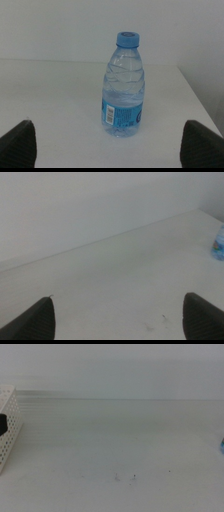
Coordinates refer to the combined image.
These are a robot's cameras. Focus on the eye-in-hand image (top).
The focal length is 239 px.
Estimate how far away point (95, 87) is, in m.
0.528
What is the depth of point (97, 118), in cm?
42.7
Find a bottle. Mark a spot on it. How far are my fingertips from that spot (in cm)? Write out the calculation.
Where the fingertips would meet: pixel (107, 140), depth ≈ 11.9 cm
Bottle: pixel (124, 87), depth ≈ 34.9 cm
Ahead = object depth - fingertip depth = 34.9 - 11.9 = 23.0 cm
Right of the fingertips ≈ 3.8 cm
Down from the fingertips ≈ -1.5 cm
Total distance = sqrt(ahead^2 + right^2 + down^2) = sqrt(23.0^2 + 3.8^2 + (-1.5)^2) = 23.4 cm
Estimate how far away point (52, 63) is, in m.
0.633
